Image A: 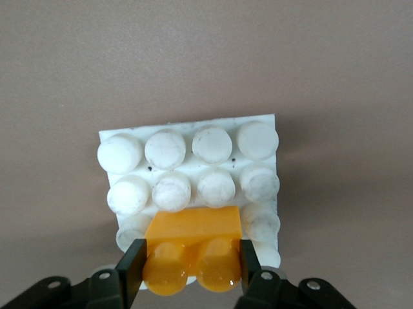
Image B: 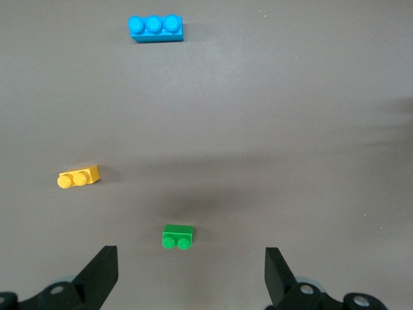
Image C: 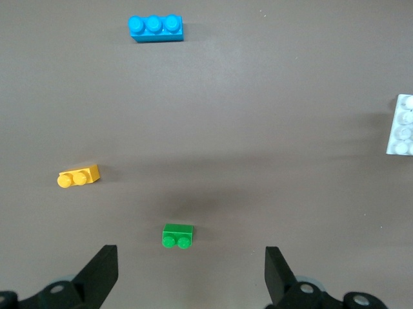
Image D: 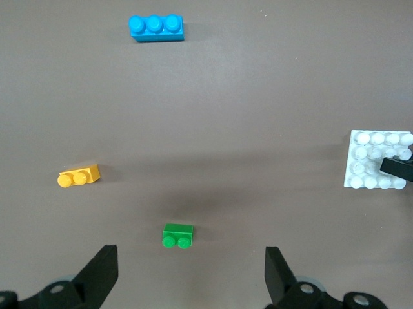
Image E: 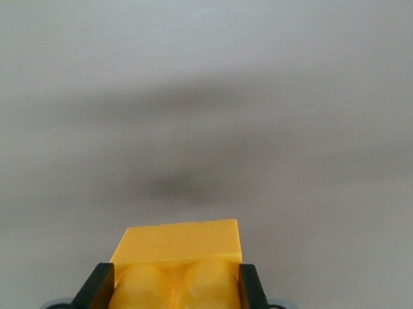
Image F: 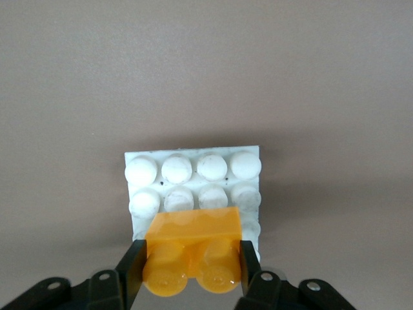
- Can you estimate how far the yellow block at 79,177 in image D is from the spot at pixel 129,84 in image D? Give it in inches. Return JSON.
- {"answer_in": 8.2}
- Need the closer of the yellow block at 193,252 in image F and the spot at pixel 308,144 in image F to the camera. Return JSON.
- {"answer": "yellow block at 193,252 in image F"}
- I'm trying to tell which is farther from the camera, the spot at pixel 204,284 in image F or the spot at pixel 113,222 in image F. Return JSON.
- {"answer": "spot at pixel 113,222 in image F"}
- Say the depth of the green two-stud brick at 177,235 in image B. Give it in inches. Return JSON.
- {"answer_in": 20.8}
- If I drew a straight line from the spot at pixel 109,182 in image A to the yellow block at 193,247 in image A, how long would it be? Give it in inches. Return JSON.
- {"answer_in": 3.3}
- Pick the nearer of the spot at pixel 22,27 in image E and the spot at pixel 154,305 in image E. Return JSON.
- {"answer": "spot at pixel 154,305 in image E"}
